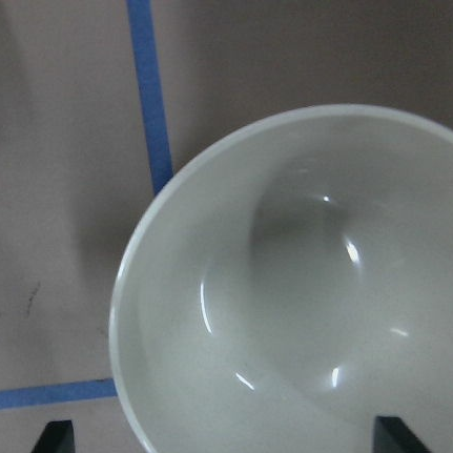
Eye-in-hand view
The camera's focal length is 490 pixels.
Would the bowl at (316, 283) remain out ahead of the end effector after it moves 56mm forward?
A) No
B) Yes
B) Yes
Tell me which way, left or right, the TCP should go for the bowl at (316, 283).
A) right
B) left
A) right
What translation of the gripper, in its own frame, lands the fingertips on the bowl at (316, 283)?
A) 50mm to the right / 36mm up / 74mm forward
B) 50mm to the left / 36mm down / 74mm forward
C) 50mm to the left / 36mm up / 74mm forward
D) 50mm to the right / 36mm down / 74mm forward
A) 50mm to the right / 36mm up / 74mm forward
